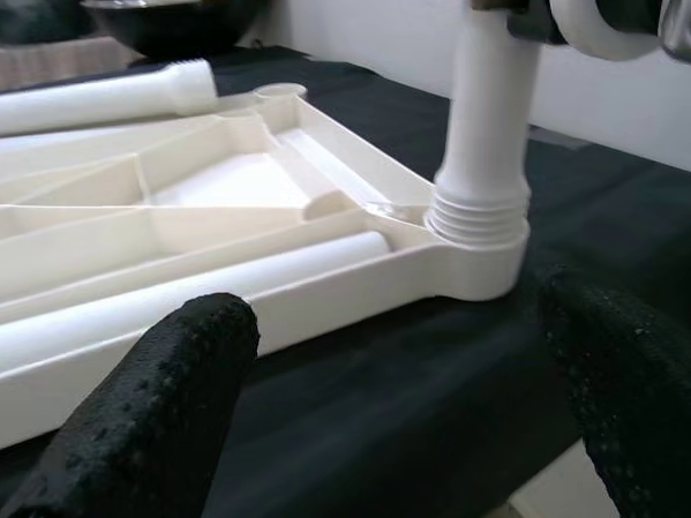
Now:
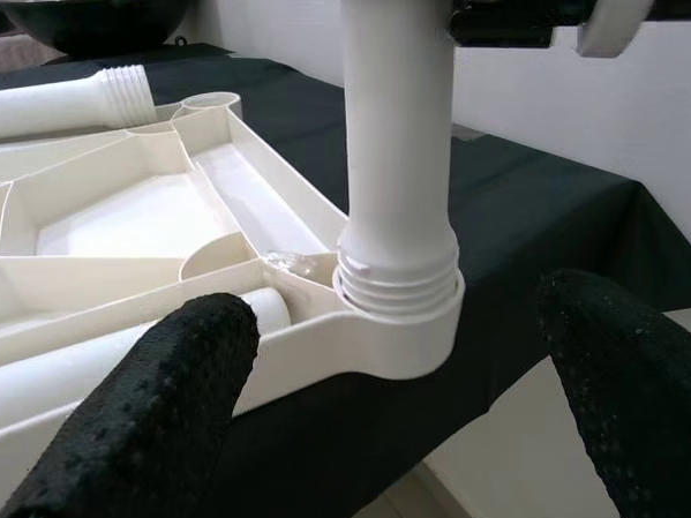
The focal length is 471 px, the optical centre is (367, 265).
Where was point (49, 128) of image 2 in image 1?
[133, 117]
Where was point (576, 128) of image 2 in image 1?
[646, 128]
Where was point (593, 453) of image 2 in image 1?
on the gripper
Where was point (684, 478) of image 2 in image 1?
on the gripper
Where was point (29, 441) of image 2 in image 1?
hidden
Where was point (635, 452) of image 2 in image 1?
on the gripper
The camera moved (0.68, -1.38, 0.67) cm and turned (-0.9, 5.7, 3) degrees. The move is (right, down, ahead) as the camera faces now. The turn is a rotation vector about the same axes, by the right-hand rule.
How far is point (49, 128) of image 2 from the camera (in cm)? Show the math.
Match in image 1: (133, 117)
Lens distortion: small
Without the rotation = (133, 117) rotated by (0.9, -5.7, -3) degrees = (62, 114)
Disparity in y = 114 - 128 = -14 px
Pixels from centre = 114 - 265 = -151 px
Depth = (focal length × move down - pixels from centre × move ahead) / disparity = (471 × (-1.38) - (-151) × 0.67) / (-14) = (-649.98 - (-101.17)) / (-14) = -548.81 / (-14) = 39.2 cm
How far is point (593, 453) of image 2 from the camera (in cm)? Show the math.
Match in image 1: it moves with the camera, so can't triangulate
Estimated depth ≈ 8.1 cm
